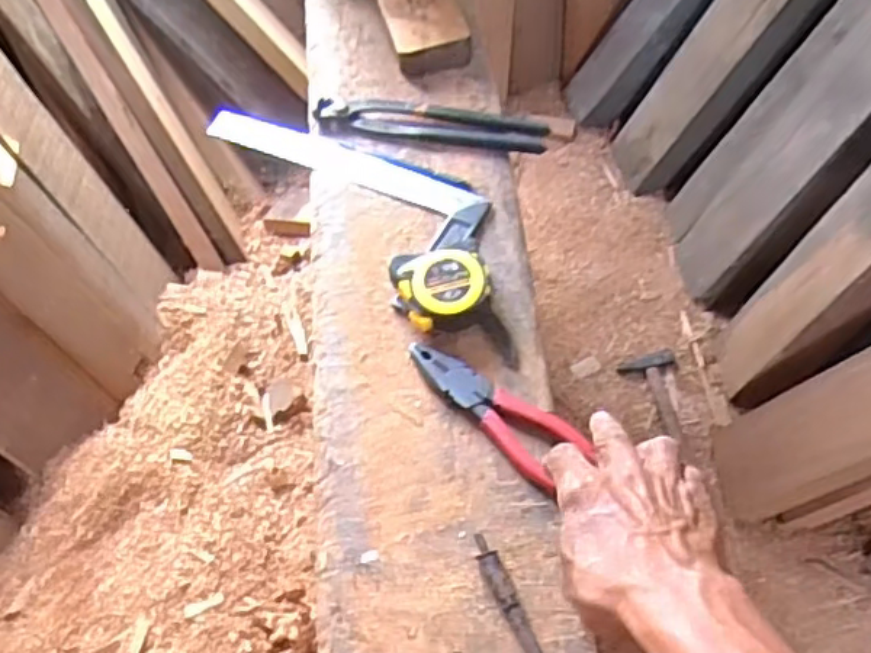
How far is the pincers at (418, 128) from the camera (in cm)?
76.0
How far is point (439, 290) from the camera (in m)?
0.619
